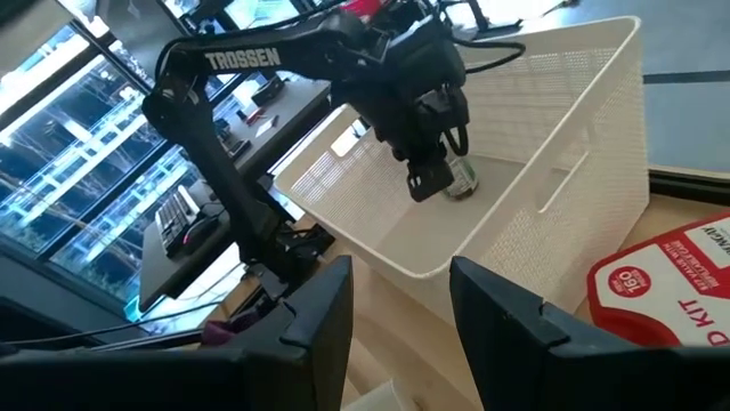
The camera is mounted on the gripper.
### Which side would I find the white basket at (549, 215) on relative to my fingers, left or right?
Right

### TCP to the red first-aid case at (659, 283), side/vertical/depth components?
Right 21.5cm, down 10.5cm and forward 15.4cm

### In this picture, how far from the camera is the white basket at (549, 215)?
Approx. 30.2cm

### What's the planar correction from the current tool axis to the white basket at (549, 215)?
Right 13.2cm and down 5.9cm

